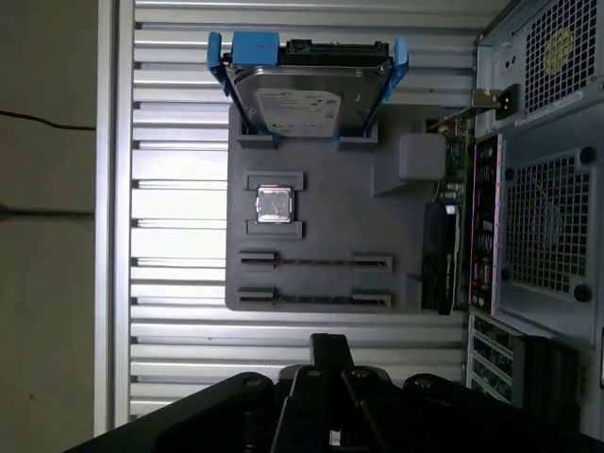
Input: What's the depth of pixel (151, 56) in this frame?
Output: 37.2 centimetres or so.
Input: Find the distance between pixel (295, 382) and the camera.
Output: The depth is 11.1 centimetres.
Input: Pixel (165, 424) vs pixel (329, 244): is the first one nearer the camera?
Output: Yes.
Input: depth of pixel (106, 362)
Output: About 37.3 centimetres.
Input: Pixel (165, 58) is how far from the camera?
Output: Pixel (165, 58) sits about 37.2 centimetres away.
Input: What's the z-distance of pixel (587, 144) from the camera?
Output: 21.9 centimetres, roughly.
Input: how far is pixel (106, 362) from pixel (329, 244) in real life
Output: Somewhere around 25.5 centimetres.
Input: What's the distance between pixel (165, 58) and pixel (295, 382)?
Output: Around 36.7 centimetres, point to point.
